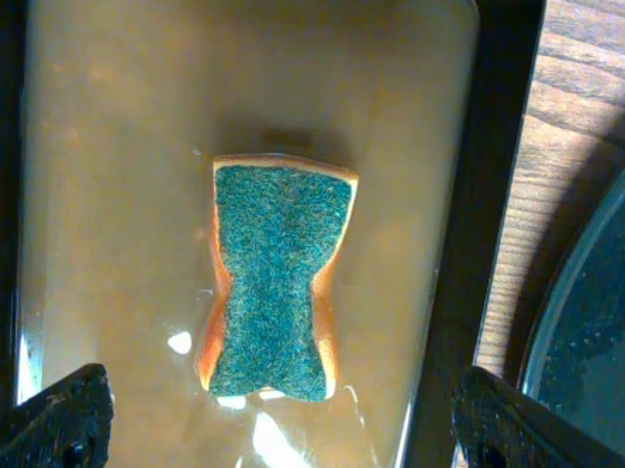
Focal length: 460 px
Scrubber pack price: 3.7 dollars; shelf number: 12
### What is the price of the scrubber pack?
3.7 dollars

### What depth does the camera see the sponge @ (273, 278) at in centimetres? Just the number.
16.5

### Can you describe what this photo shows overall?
A teal and orange sponge with a narrow middle lies in a shallow tray with a dark rim. A wood-grain surface and part of a dark, rounded item show on the right. Two black gripper fingers reach in from the bottom corners.

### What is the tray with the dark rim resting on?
A wooden surface

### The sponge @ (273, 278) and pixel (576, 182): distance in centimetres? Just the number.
13.8

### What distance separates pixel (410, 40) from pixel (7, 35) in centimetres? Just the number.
15.0

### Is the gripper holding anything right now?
No, the gripper's fingers are open and not holding anything.

